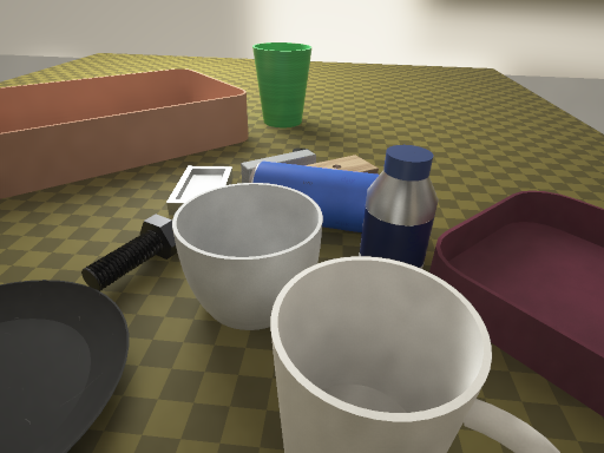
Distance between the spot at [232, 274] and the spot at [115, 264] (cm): 11
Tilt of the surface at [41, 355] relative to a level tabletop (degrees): 0
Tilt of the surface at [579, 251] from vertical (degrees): 90
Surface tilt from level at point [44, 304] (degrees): 26
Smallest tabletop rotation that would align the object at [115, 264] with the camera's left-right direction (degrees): 60
